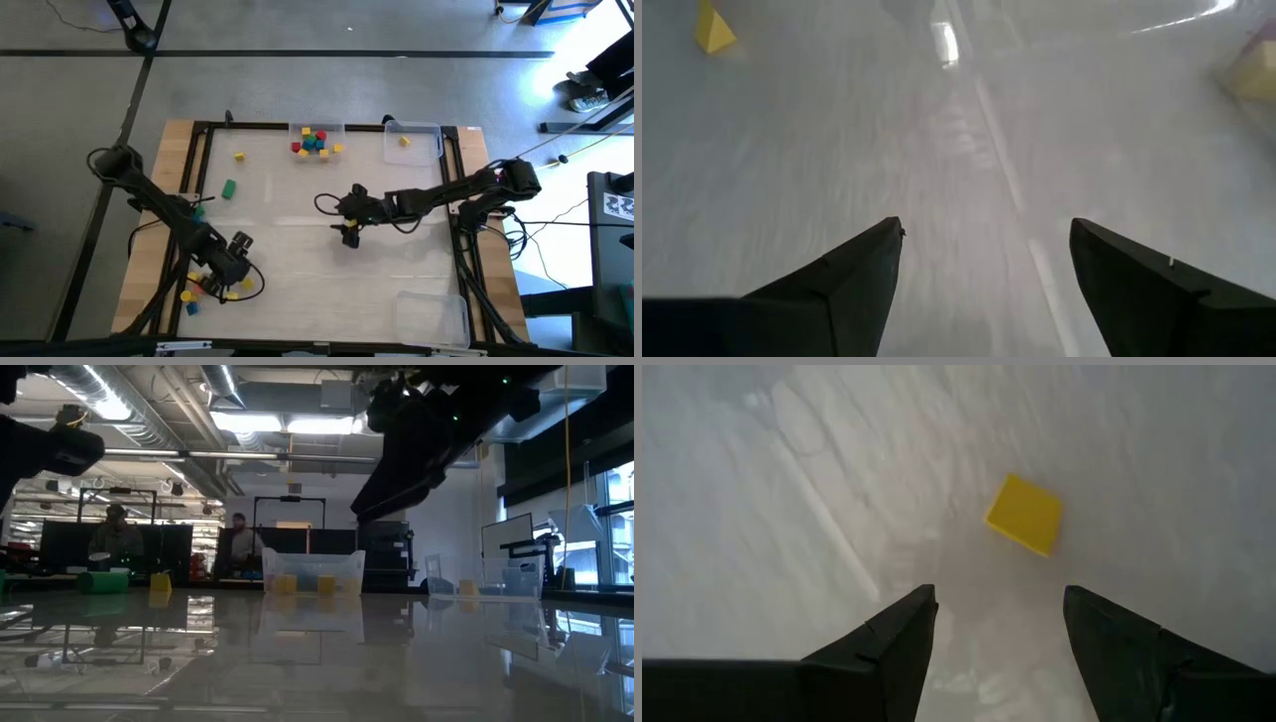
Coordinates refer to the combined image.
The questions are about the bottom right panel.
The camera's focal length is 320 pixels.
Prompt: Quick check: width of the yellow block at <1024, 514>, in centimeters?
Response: Probably around 3.4 cm.

